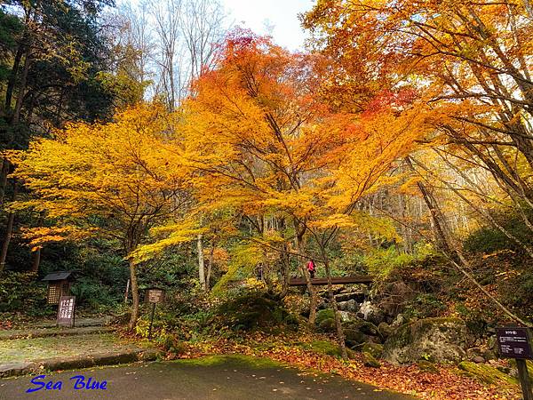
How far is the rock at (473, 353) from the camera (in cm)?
754.9
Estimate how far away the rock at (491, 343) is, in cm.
763.3
